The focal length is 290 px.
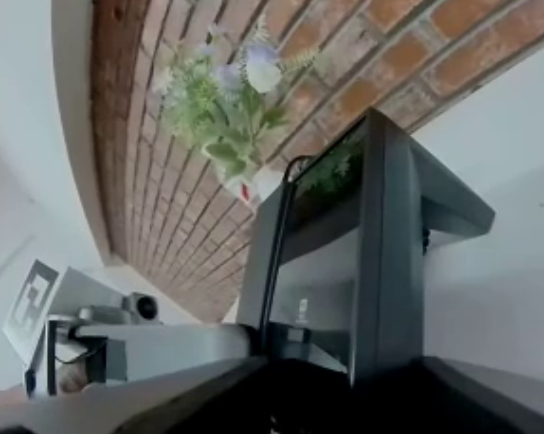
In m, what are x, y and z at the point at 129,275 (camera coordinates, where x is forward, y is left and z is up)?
(2.573, 1.307, -0.522)

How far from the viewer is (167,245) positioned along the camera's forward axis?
1.499 meters

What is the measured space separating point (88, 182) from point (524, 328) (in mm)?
1519

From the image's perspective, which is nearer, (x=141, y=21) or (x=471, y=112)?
(x=471, y=112)

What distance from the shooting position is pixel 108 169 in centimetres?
122.0

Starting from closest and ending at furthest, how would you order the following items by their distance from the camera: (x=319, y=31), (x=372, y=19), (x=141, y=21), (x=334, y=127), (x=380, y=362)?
1. (x=380, y=362)
2. (x=372, y=19)
3. (x=319, y=31)
4. (x=334, y=127)
5. (x=141, y=21)

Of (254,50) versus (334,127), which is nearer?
(254,50)

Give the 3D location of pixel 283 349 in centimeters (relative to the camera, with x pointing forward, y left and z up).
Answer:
(10.8, -0.3, -5.2)

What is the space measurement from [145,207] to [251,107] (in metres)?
1.064

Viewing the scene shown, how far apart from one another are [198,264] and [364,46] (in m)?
1.278

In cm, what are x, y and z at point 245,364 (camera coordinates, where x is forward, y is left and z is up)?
(9.4, 1.1, -5.1)

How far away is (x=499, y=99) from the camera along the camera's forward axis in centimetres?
23.4

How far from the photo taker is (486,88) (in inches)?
10.98

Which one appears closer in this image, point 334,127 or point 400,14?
point 400,14

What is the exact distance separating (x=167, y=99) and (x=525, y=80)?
41.7 cm

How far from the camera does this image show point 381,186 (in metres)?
0.094

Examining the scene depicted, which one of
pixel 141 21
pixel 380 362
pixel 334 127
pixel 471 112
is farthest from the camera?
pixel 141 21

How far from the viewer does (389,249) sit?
0.089m

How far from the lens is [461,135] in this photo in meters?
0.255

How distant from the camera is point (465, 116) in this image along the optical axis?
27.8 cm

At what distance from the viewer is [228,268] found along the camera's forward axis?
1.237 meters

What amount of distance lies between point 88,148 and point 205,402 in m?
1.253

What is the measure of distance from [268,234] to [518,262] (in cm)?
12.8
